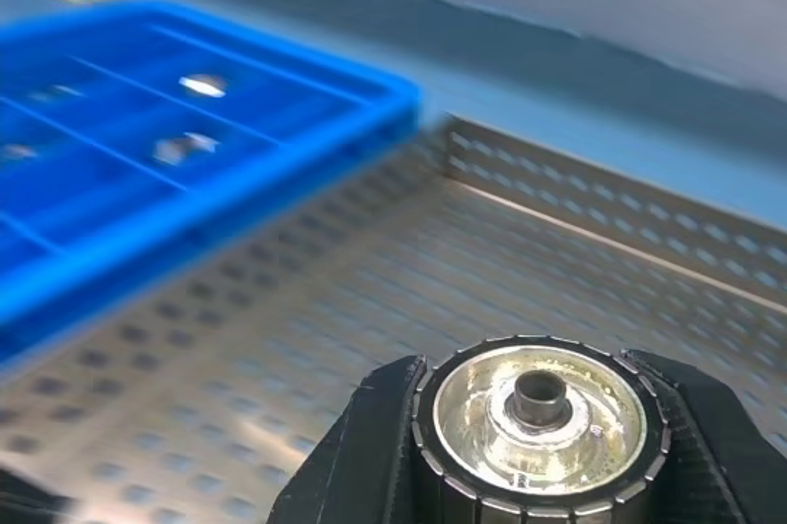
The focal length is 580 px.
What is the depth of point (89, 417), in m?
0.228
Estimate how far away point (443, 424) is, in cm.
7.7
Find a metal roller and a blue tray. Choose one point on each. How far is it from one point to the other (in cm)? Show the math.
Metal roller: at (543, 437), depth ≈ 7.3 cm
Blue tray: at (163, 124), depth ≈ 39.0 cm
Difference in the image plane ≈ 25.5 cm
Depth difference = 39.0 − 7.3 = 31.7 cm
Straight-line distance = √(difference in the image plane² + depth difference²) = √(25.5² + 31.7²) = 40.7 cm
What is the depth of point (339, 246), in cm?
32.0
